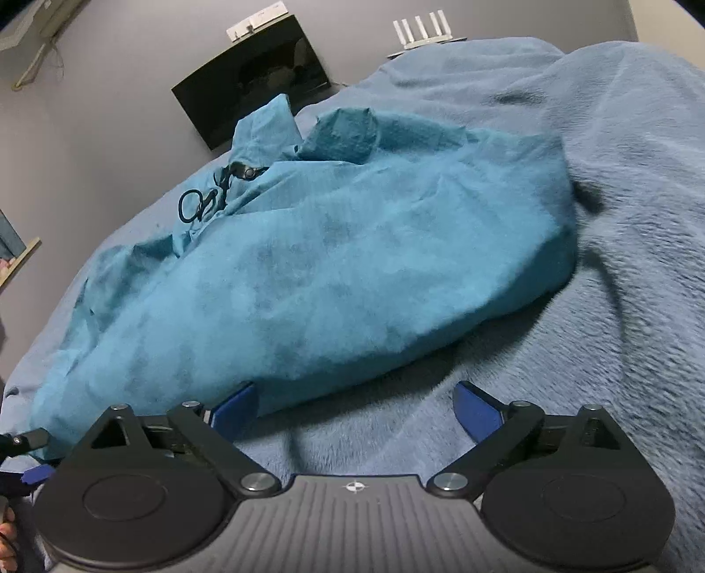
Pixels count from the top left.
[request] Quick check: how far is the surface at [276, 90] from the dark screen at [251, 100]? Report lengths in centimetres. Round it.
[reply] Best guess: 14 cm.
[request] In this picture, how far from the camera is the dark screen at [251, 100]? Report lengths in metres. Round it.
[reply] 1.42 m from the camera.
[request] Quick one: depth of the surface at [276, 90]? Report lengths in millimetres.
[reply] Its depth is about 1391 mm.
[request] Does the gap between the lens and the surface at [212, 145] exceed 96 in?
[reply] No.
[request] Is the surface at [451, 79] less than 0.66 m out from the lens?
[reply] Yes.
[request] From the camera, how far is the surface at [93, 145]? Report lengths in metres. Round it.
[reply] It's 1.63 m away.
